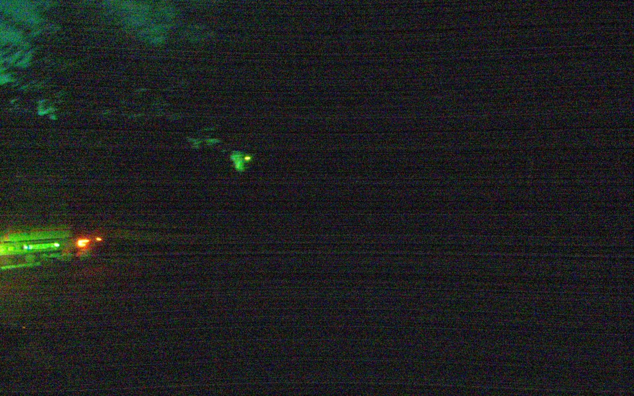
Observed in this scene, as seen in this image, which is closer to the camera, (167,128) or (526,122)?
(526,122)

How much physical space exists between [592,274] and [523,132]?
445cm

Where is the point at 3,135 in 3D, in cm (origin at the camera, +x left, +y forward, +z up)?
(675, 697, 141)

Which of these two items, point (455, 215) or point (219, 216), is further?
point (219, 216)

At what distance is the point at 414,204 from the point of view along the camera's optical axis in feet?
32.4

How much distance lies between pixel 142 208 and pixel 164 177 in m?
1.92

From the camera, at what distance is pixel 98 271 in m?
7.59

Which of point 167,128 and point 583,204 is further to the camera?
point 167,128

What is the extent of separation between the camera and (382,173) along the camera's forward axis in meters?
10.00

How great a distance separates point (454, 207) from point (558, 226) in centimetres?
255

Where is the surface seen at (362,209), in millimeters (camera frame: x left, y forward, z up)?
(-1445, 10399, -162)

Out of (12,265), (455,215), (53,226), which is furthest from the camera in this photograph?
(455,215)

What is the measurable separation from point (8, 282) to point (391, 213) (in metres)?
9.35

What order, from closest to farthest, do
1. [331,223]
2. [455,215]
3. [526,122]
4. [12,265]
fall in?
[12,265], [526,122], [455,215], [331,223]

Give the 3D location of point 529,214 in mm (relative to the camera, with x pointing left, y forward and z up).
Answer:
(-5242, 8016, -248)

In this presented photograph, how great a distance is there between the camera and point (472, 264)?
17.4 feet

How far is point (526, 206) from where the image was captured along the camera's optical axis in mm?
7953

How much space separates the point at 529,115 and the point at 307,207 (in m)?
7.12

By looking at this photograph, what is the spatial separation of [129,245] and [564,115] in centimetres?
1347

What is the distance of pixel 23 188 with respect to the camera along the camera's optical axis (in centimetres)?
705

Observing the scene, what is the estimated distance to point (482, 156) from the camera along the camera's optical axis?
8.28 m

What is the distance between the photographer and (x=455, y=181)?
861 centimetres

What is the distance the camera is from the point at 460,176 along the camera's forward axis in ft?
28.2
